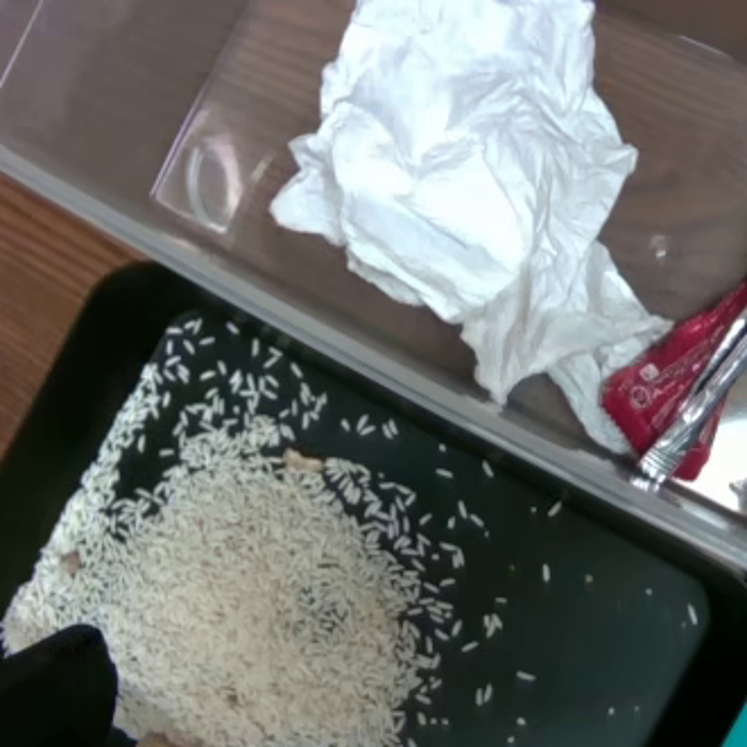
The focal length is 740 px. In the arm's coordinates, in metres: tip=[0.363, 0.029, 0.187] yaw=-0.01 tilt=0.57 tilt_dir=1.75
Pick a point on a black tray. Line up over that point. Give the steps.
Black tray: pixel (671, 671)
Where the gripper would land: (523, 546)
Error right in the image ≈ 0.055 m
Error up in the image ≈ -0.045 m
Image right, in the arm's axes = (cos(yaw), sin(yaw)) = (cos(-0.01), sin(-0.01)) = (1.000, -0.010)
Image up, in the arm's axes = (-sin(yaw), cos(yaw)) = (0.010, 1.000)
Move = error right * image right + error up * image up = 0.055 * (1.000, -0.010) + (-0.045) * (0.010, 1.000) = (0.055, -0.046) m
New position = tip + move = (0.363, 0.029) + (0.055, -0.046) = (0.418, -0.017) m
Length of the move = sqrt(0.055^2 + (-0.046)^2) = 0.072 m
Lined up to begin with (within 0.02 m)? 0.072 >= 0.02, so no
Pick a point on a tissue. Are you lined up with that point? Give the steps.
Tissue: pixel (462, 159)
Where the gripper would land: (523, 546)
Error right in the image ≈ -0.021 m
Error up in the image ≈ 0.142 m
Image right, in the arm's axes = (cos(yaw), sin(yaw)) = (cos(-0.01), sin(-0.01)) = (1.000, -0.010)
Image up, in the arm's axes = (-sin(yaw), cos(yaw)) = (0.010, 1.000)
Move = error right * image right + error up * image up = -0.021 * (1.000, -0.010) + 0.142 * (0.010, 1.000) = (-0.020, 0.142) m
New position = tip + move = (0.363, 0.029) + (-0.020, 0.142) = (0.343, 0.171) m
Length of the move = sqrt((-0.020)^2 + 0.142^2) = 0.143 m
Lined up (within 0.02 m)? 0.143 >= 0.02, so no
